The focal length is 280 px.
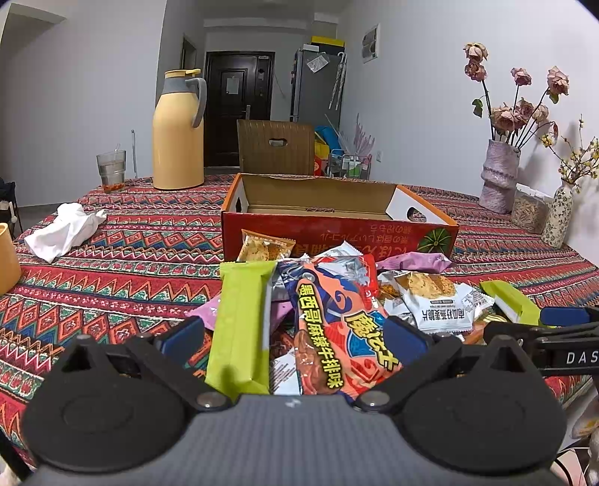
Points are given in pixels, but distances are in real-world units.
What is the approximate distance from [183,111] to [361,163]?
6.057ft

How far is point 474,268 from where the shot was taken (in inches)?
15.41

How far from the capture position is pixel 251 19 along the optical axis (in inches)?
134.17

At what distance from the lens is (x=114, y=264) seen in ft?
1.046

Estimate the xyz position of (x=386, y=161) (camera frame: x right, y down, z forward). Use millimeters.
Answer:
(682, -656, 1925)

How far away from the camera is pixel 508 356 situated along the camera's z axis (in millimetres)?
71

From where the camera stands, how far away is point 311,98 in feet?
9.478

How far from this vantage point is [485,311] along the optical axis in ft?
0.876

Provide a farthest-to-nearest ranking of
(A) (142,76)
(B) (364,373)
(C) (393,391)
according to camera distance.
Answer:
(A) (142,76), (B) (364,373), (C) (393,391)

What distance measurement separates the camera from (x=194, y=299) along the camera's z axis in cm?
28.0

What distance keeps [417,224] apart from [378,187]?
0.228 m

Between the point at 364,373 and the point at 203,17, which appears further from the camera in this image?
the point at 203,17

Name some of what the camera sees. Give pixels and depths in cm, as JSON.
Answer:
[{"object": "tabletop", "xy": [124, 257], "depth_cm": 34.0}, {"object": "long lime-green wrapped bar", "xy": [241, 321], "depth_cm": 20.0}]

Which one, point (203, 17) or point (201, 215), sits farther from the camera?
point (203, 17)

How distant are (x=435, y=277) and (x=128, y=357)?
10.26 inches

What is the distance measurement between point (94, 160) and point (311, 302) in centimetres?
326.3

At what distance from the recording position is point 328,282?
0.224m

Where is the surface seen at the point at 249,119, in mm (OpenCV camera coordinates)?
(-807, -2325, 4551)
